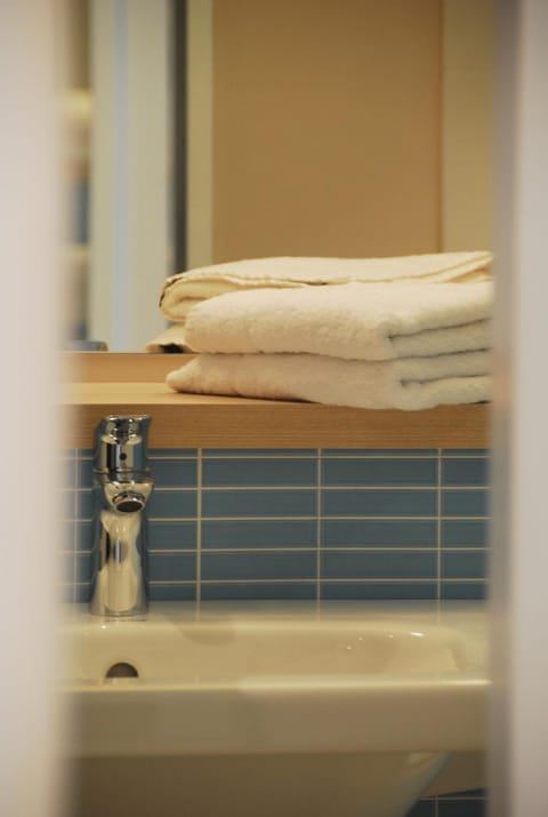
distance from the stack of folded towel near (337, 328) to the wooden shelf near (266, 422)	11 centimeters
